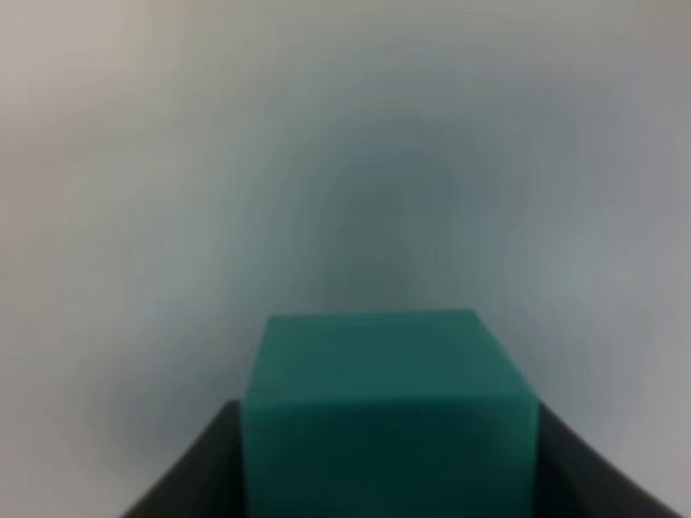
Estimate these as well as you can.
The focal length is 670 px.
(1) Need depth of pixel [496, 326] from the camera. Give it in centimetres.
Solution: 22.3 cm
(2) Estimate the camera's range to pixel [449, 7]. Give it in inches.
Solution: 7.6 in
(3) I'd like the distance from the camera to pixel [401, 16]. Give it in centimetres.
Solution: 19.1 cm
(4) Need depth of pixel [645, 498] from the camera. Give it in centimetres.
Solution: 10.8 cm
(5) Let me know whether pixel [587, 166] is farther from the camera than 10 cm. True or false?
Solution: True
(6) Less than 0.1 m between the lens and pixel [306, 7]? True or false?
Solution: False
